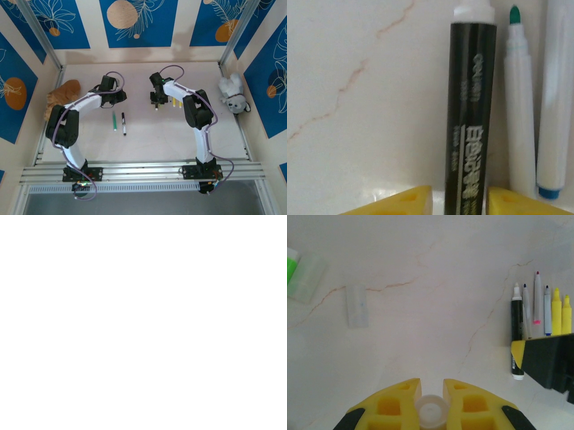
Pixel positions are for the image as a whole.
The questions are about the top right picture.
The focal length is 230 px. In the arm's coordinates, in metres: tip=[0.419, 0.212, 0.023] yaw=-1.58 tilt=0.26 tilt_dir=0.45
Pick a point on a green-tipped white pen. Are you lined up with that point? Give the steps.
Green-tipped white pen: at (520, 96)
Going straight down, the gripper lands at: (459, 197)
Offset right in the picture ~ 0.021 m
Offset up in the picture ~ 0.041 m
Picture right, in the arm's axes = (cos(yaw), sin(yaw)) = (cos(-1.58), sin(-1.58)) = (-0.009, -1.000)
Picture up, in the arm's axes = (-sin(yaw), cos(yaw)) = (1.000, -0.009)
Move = offset right * picture right + offset up * picture up = 0.021 * (-0.009, -1.000) + 0.041 * (1.000, -0.009) = (0.041, -0.021) m
Goal = tip + move = (0.419, 0.212) + (0.041, -0.021) = (0.460, 0.191) m
Distance to move = sqrt(0.041**2 + (-0.021)**2) = 0.046 m
Lined up (within 0.02 m)? 0.046 >= 0.02, so no
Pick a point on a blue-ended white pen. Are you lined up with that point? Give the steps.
Blue-ended white pen: at (558, 78)
Going straight down, the gripper lands at: (459, 197)
Offset right in the picture ~ 0.033 m
Offset up in the picture ~ 0.047 m
Picture right, in the arm's axes = (cos(yaw), sin(yaw)) = (cos(-1.58), sin(-1.58)) = (-0.009, -1.000)
Picture up, in the arm's axes = (-sin(yaw), cos(yaw)) = (1.000, -0.009)
Move = offset right * picture right + offset up * picture up = 0.033 * (-0.009, -1.000) + 0.047 * (1.000, -0.009) = (0.047, -0.033) m
Goal = tip + move = (0.419, 0.212) + (0.047, -0.033) = (0.466, 0.179) m
Distance to move = sqrt(0.047**2 + (-0.033)**2) = 0.057 m
Lined up (within 0.02 m)? 0.057 >= 0.02, so no
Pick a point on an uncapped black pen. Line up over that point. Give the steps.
Uncapped black pen: at (472, 108)
Going straight down, the gripper lands at: (459, 197)
Offset right in the picture ~ 0.006 m
Offset up in the picture ~ 0.039 m
Picture right, in the arm's axes = (cos(yaw), sin(yaw)) = (cos(-1.58), sin(-1.58)) = (-0.009, -1.000)
Picture up, in the arm's axes = (-sin(yaw), cos(yaw)) = (1.000, -0.009)
Move = offset right * picture right + offset up * picture up = 0.006 * (-0.009, -1.000) + 0.039 * (1.000, -0.009) = (0.039, -0.006) m
Goal = tip + move = (0.419, 0.212) + (0.039, -0.006) = (0.458, 0.206) m
Distance to move = sqrt(0.039**2 + (-0.006)**2) = 0.039 m
Lined up before the move (within 0.02 m)? 0.039 >= 0.02, so no
